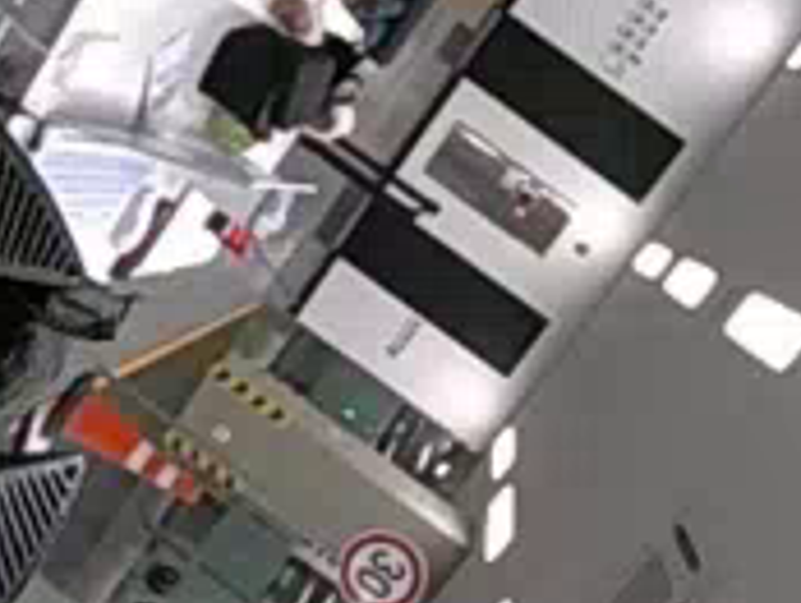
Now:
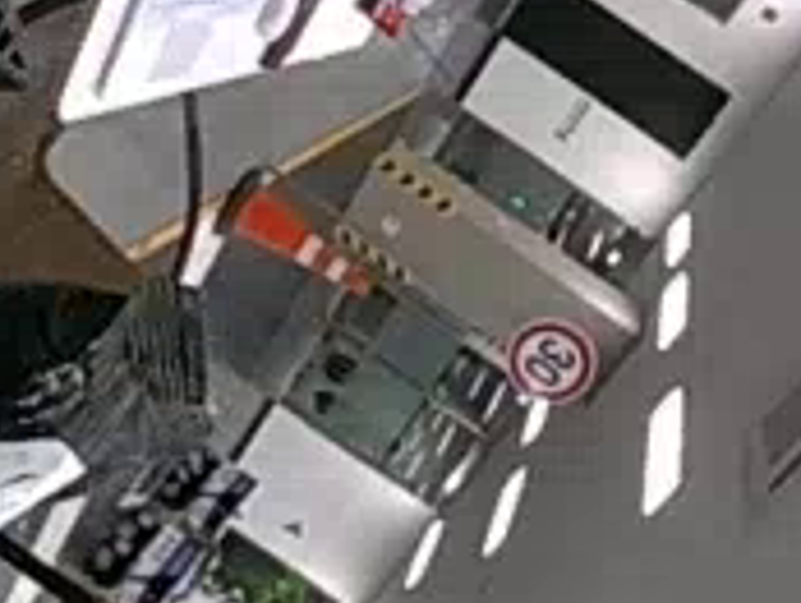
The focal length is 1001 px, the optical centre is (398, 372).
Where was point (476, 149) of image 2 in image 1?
[310, 361]
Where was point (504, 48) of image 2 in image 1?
[339, 267]
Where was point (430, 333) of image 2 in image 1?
[259, 543]
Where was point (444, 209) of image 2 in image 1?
[277, 419]
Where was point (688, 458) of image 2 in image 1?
out of view
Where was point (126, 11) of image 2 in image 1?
out of view
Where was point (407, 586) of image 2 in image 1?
out of view
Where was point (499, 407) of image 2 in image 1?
out of view
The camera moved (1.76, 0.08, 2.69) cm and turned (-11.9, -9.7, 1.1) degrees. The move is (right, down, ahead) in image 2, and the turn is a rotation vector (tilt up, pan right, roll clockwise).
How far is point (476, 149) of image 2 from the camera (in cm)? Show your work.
In image 1: (310, 361)
Lens distortion: small
Corrected for the turn = (310, 361) rotated by (11.9, 9.7, -1.1) degrees = (478, 149)
Shift in x = 478 - 476 = 2 px, too small to triangulate
Depth by eye ≈ 906.4 cm
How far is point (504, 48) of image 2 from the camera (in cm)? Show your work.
In image 1: (339, 267)
Lens distortion: small
Corrected for the turn = (339, 267) rotated by (11.9, 9.7, -1.1) degrees = (507, 47)
Shift in x = 507 - 504 = 3 px, too small to triangulate
Depth by eye ≈ 873.5 cm
